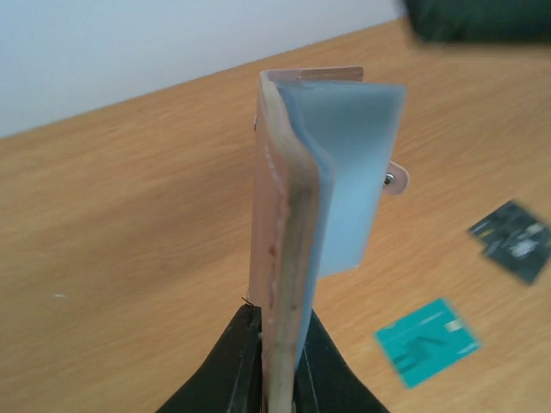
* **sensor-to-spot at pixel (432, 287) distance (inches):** 13.6
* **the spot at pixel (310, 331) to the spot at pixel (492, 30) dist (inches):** 2.7
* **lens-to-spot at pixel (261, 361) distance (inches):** 2.8
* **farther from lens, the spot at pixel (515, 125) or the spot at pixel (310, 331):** spot at pixel (515, 125)
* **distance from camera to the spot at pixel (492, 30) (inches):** 2.5
